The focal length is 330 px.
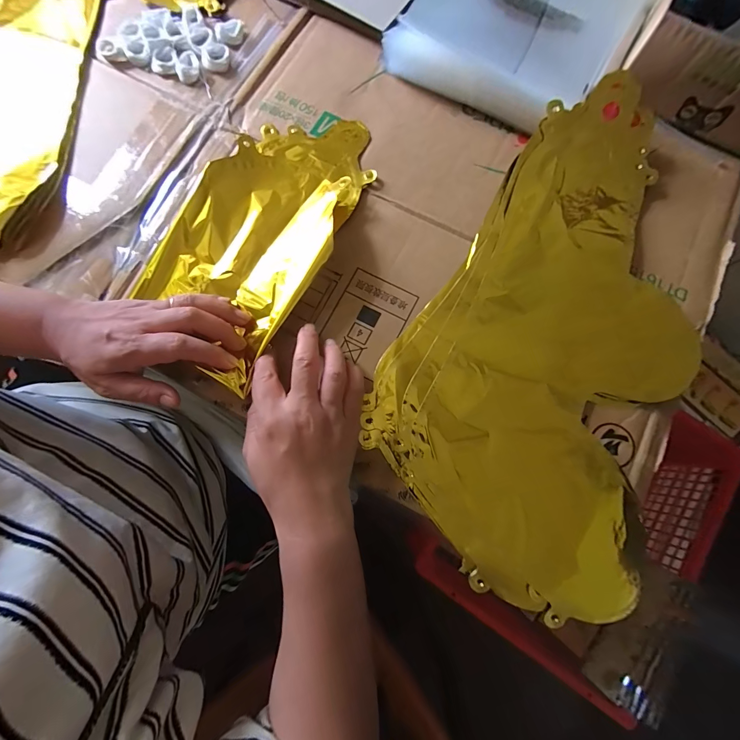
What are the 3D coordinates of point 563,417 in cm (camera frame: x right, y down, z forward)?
(16.6, 4.0, 28.4)

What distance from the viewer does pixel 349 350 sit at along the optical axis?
302 millimetres

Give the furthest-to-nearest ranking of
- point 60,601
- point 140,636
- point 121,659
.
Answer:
point 140,636, point 121,659, point 60,601

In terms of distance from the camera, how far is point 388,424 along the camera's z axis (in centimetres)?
28.4

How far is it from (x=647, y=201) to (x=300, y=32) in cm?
41.7

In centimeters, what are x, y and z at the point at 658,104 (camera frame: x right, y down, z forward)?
(29.7, -27.3, 34.2)

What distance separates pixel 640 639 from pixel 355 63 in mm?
854

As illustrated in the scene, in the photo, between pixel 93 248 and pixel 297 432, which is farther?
pixel 93 248

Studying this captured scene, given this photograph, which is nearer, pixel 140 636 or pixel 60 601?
pixel 60 601

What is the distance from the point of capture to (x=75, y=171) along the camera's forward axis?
336mm

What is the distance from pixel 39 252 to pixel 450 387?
414mm

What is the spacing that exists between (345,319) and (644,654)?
25.24 inches

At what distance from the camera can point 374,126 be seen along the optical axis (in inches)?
13.78

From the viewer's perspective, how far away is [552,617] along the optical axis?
25.9 centimetres

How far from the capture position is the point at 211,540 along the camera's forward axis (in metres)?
0.397

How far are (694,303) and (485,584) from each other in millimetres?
317

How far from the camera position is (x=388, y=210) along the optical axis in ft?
1.071

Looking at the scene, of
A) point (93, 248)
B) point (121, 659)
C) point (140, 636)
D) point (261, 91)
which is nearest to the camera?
point (121, 659)

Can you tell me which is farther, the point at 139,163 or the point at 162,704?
the point at 139,163

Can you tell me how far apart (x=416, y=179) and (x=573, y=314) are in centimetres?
19.9

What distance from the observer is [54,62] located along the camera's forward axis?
39.8 cm

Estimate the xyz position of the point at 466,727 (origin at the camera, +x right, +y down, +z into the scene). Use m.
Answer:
(0.248, 0.921, 0.855)

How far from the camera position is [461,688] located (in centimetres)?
94.9
